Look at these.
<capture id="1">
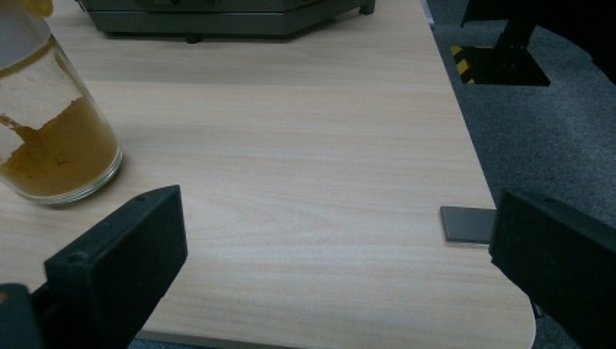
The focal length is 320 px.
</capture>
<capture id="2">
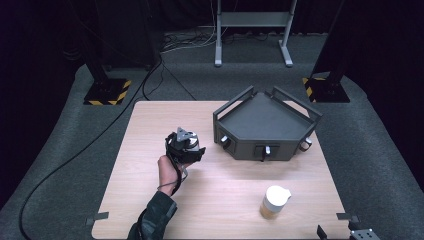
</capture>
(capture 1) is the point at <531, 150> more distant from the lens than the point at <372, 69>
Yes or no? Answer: Yes.
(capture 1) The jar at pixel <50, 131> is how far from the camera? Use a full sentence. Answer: The image puts the jar at pixel <50, 131> at a depth of 14 cm.
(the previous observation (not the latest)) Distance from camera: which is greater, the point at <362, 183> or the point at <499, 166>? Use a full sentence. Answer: Of the two, the point at <362, 183> and the point at <499, 166>, the farther is the point at <499, 166>.
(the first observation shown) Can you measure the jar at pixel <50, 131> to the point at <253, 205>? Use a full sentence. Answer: The jar at pixel <50, 131> and the point at <253, 205> sit about 9 cm from each other.
